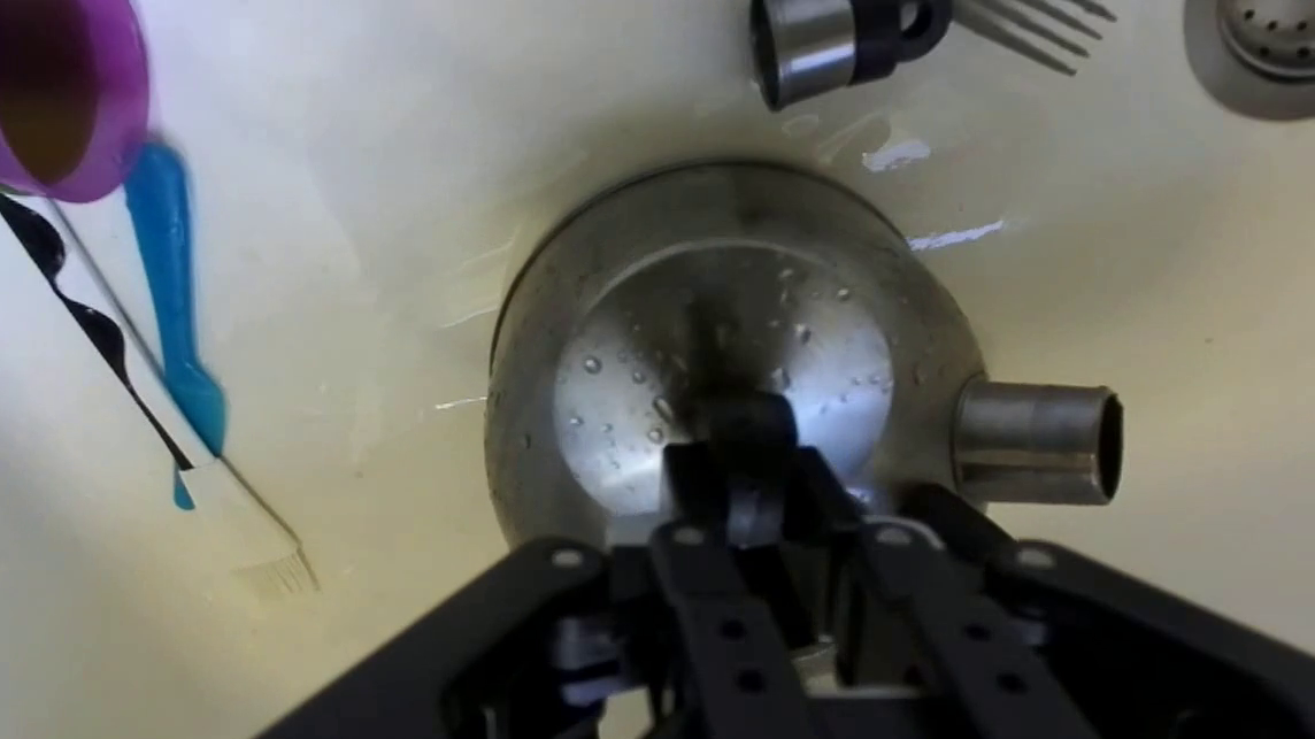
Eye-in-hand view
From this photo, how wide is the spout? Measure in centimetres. Best guess: 4.4 cm.
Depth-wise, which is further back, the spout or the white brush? Looks like the white brush.
